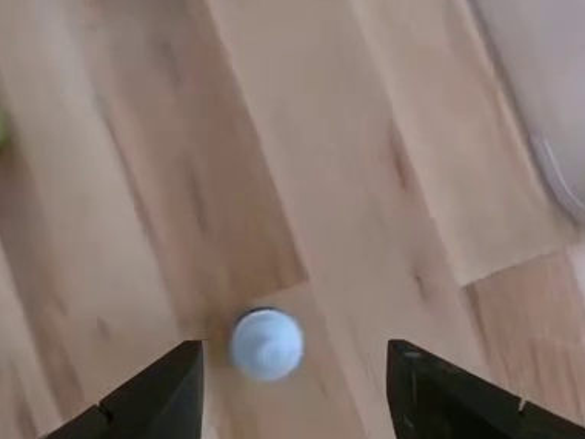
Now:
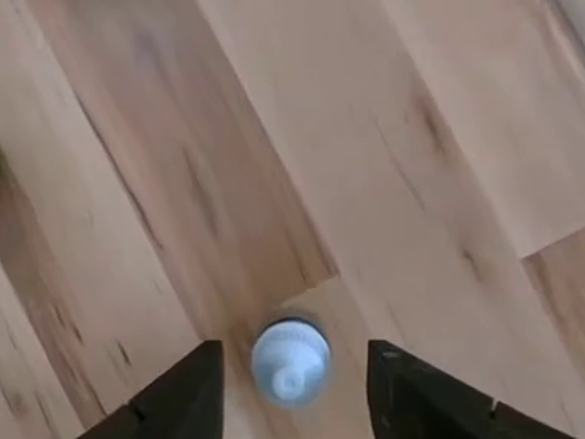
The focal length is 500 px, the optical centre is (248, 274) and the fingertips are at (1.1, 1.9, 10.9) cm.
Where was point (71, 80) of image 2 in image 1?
[91, 72]
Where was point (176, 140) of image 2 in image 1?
[179, 143]
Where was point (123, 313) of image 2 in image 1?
[108, 290]
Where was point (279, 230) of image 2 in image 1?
[260, 235]
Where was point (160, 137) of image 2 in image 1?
[166, 138]
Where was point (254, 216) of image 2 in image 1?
[240, 220]
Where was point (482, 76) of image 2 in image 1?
[445, 133]
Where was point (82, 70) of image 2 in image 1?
[102, 65]
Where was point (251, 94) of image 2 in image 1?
[252, 114]
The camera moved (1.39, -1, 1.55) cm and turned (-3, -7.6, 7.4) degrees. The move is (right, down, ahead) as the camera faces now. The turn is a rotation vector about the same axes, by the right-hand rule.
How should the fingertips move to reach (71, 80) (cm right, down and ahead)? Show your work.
Match in image 1: (91, 72)
Lens distortion: small
With the camera's turn undone = (91, 72) rotated by (3, 7.6, -7.4) degrees = (133, 66)
Shift in x = 133 - 71 = 62 px
Pixels from centre = 133 - 248 = -115 px
Depth = (focal length · move right - pixels from centre · move ahead) / shift = (500 · 1.39 - (-115) · 1.55) / 62 = (695 - (-178.25)) / 62 = 873.25 / 62 = 14.1 cm
Right of the camera = (x - centre x) · depth / focal length = (71 - 248) · 14.1 / 500 = -5.0 cm
Down from the camera = (y - centre y) · depth / focal length = (80 - 274) · 14.1 / 500 = -5.5 cm
From the fingertips = (right, down, depth) - fingertips = (-5.0, -5.5, 14.1) - (1.1, 1.9, 10.9) = (-6.1, -7.4, 3.2) cm
Would the fingertips close on that exact spot? no
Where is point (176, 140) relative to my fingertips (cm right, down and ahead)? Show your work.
Match in image 1: (179, 143)
Lens distortion: small
With the camera's turn undone = (179, 143) rotated by (3, 7.6, -7.4) degrees = (227, 122)
Shift in x = 227 - 176 = 51 px
Pixels from centre = 227 - 248 = -21 px
Depth = (focal length · move right - pixels from centre · move ahead) / shift = (500 · 1.39 - (-21) · 1.55) / 51 = (695 - (-32.55)) / 51 = 727.55 / 51 = 14.3 cm
Right of the camera = (x - centre x) · depth / focal length = (176 - 248) · 14.3 / 500 = -2.1 cm
Down from the camera = (y - centre y) · depth / focal length = (140 - 274) · 14.3 / 500 = -3.8 cm
From the fingertips = (right, down, depth) - fingertips = (-2.1, -3.8, 14.3) - (1.1, 1.9, 10.9) = (-3.2, -5.7, 3.4) cm
Would the fingertips close on that exact spot? no
